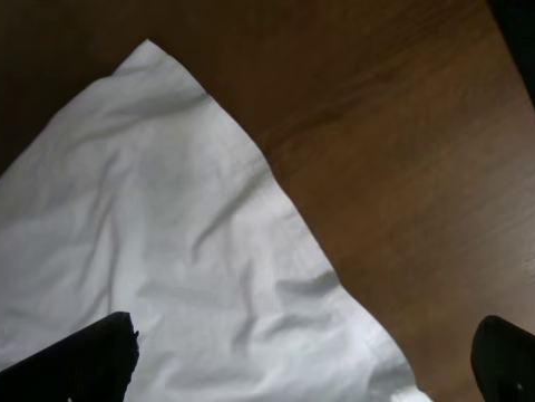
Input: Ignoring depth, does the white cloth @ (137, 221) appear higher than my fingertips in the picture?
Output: Yes.
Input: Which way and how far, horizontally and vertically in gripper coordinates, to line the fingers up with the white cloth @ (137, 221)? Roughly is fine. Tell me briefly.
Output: The gripper should go 16cm to the left and 9cm down.
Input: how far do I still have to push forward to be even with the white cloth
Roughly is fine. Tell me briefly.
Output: Around 22cm to go.
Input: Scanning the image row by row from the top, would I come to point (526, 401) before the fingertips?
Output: No.
